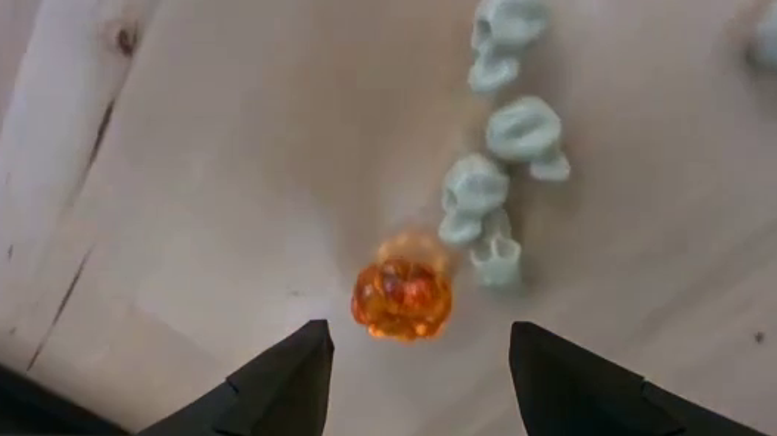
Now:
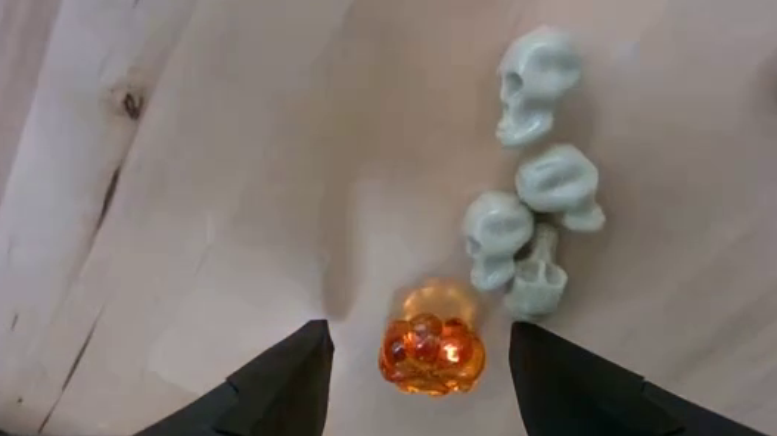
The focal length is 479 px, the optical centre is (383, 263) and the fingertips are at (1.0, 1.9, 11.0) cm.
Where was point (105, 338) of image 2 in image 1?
[97, 271]
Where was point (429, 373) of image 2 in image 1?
[398, 317]
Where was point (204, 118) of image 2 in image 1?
[193, 59]
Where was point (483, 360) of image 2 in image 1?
[449, 305]
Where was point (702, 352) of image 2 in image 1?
[660, 317]
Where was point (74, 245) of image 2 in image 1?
[68, 178]
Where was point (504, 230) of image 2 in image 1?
[483, 191]
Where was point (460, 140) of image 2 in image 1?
[433, 88]
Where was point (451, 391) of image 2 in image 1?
[419, 335]
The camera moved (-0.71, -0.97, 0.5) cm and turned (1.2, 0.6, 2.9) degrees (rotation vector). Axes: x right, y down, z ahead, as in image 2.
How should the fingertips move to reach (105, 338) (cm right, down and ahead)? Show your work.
Same point in image 1: (97, 271)
Lens distortion: small
With the camera's turn undone = (97, 271) rotated by (-1.2, -0.6, -2.9) degrees = (91, 296)
Disparity in y = 296 - 338 = -42 px
Pixels from centre = 296 - 263 = 33 px
Depth = (focal length * move down - pixels from centre * move ahead) / disparity = (479 * (-0.97) - 33 * 0.5) / (-42) = (-464.63 - 16.5) / (-42) = -481.13 / (-42) = 11.5 cm
Right of the camera = (x - centre x) * depth / focal length = (105 - 383) * 11.5 / 479 = -6.7 cm
Down from the camera = (y - centre y) * depth / focal length = (338 - 263) * 11.5 / 479 = 1.8 cm
Offset = (right, down, depth) - fingertips = (-6.7, 1.8, 11.5) - (1.0, 1.9, 11.0) = (-7.7, -0.1, 0.5) cm
Would the fingertips close on that exact spot? no
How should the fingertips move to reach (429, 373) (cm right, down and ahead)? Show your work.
Same point in image 1: (398, 317)
Lens distortion: small
With the camera's turn undone = (398, 317) rotated by (-1.2, -0.6, -2.9) degrees = (396, 326)
Disparity in y = 326 - 373 = -47 px
Pixels from centre = 326 - 263 = 63 px
Depth = (focal length * move down - pixels from centre * move ahead) / disparity = (479 * (-0.97) - 63 * 0.5) / (-47) = (-464.63 - 31.5) / (-47) = -496.13 / (-47) = 10.6 cm
Right of the camera = (x - centre x) * depth / focal length = (429 - 383) * 10.6 / 479 = 1.0 cm
Down from the camera = (y - centre y) * depth / focal length = (373 - 263) * 10.6 / 479 = 2.4 cm
Offset = (right, down, depth) - fingertips = (1.0, 2.4, 10.6) - (1.0, 1.9, 11.0) = (0.0, 0.5, -0.4) cm
Would the fingertips close on that exact spot? yes
